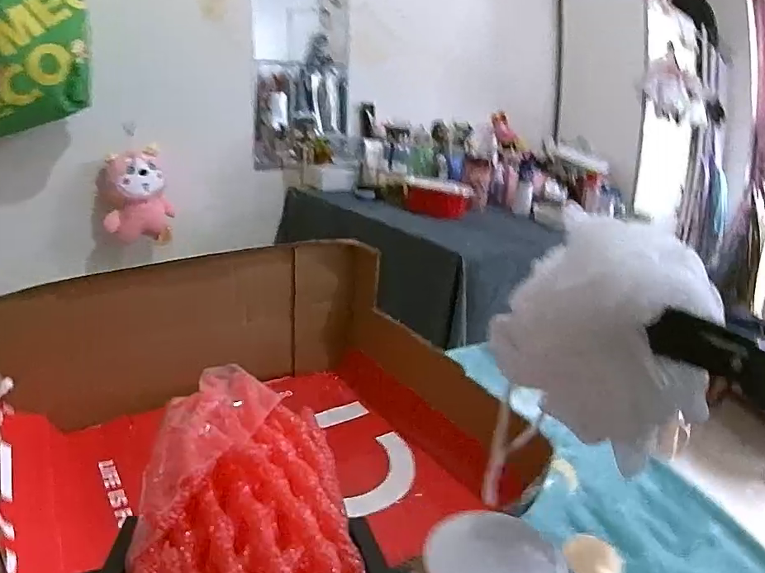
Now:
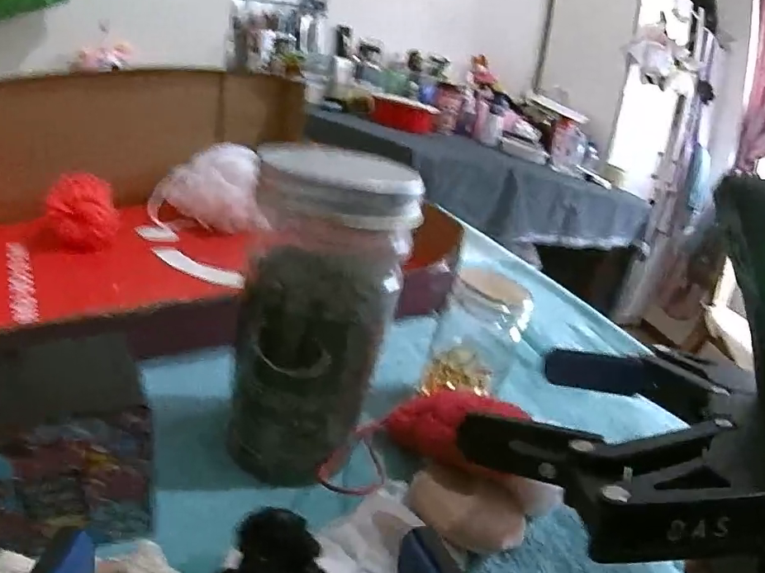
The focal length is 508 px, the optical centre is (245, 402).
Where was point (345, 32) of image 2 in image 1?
[369, 110]
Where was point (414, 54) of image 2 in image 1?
[438, 125]
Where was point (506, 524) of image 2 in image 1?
out of view
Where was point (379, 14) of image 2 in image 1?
[399, 83]
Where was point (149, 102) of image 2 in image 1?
[220, 288]
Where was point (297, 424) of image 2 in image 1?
out of view
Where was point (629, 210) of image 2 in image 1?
hidden
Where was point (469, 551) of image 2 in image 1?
out of view
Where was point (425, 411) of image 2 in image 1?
out of view
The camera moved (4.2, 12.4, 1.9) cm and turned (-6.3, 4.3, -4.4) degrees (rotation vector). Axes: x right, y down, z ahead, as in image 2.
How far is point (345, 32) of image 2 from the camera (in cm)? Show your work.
Same point in image 1: (369, 110)
Lens distortion: too large to triangulate
Depth by eye ≈ 116.4 cm
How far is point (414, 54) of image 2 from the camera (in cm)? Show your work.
Same point in image 1: (438, 125)
Lens distortion: too large to triangulate
Depth by eye ≈ 118.4 cm
